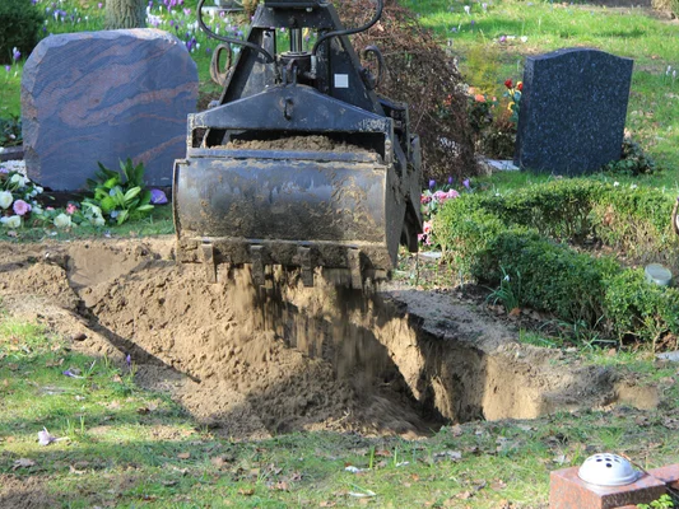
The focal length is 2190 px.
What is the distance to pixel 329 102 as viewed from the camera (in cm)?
1124

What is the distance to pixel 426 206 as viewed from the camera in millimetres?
16922

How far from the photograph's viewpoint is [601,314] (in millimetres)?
13657

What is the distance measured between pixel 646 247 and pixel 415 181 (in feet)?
13.3

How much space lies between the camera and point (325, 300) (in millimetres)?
13336

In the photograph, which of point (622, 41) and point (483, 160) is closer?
point (483, 160)

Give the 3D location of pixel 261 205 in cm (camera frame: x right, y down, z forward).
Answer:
(-39, -24, 1085)

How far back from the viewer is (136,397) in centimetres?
1109

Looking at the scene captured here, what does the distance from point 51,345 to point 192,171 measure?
1.66 metres

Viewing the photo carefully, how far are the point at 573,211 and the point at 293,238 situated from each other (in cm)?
620

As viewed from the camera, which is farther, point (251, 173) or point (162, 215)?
point (162, 215)

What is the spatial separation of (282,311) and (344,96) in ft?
5.87

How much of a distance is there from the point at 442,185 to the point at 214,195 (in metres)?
8.78

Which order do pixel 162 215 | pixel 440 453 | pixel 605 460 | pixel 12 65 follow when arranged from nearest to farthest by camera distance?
pixel 605 460
pixel 440 453
pixel 162 215
pixel 12 65

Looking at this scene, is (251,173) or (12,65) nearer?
(251,173)

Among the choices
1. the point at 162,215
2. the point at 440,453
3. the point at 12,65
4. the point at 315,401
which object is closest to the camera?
the point at 440,453

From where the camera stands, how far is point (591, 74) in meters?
21.7

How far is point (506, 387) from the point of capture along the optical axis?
12.8m

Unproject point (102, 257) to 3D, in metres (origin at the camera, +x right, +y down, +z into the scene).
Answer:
(-1.66, 0.02, 15.30)

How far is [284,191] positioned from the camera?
424 inches

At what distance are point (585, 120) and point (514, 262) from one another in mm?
7693

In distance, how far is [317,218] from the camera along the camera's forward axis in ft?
35.4

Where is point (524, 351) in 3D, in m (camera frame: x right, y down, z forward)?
(1.09, 0.57, 12.88)
